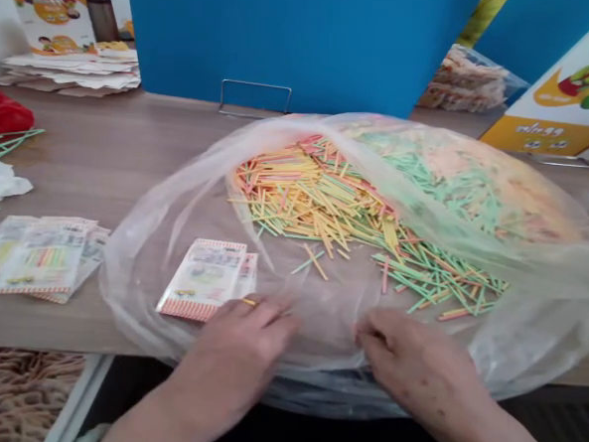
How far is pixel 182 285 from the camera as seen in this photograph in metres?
0.347

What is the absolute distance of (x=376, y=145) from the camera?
0.490 m

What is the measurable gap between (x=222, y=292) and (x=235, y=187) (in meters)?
0.206

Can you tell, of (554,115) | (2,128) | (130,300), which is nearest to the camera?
(130,300)

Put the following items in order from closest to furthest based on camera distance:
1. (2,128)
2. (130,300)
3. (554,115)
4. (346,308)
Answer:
(130,300) → (346,308) → (2,128) → (554,115)

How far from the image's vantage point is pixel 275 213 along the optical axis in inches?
17.76

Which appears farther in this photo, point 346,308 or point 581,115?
point 581,115

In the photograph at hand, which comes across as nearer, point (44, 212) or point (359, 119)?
point (44, 212)

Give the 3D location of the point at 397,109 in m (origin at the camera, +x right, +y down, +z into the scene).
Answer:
(0.229, -0.327, 0.658)

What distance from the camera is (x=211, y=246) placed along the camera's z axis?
0.384 metres

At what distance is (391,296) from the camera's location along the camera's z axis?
40.8 centimetres

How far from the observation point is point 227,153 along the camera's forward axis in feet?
1.447

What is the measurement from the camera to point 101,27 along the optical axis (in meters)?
0.732

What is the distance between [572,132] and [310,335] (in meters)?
0.801

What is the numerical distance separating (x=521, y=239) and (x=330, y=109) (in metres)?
0.473

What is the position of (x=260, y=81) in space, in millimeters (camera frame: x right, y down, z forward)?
(-71, -389, 595)

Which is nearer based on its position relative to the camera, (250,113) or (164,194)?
(164,194)

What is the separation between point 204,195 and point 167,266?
140mm

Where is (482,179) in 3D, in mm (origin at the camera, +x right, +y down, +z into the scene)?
(315, -95, 532)

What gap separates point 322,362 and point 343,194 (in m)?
0.269

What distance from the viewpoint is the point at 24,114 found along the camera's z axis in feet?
1.488

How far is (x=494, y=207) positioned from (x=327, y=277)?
0.310 m

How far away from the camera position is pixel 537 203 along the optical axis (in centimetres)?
54.7
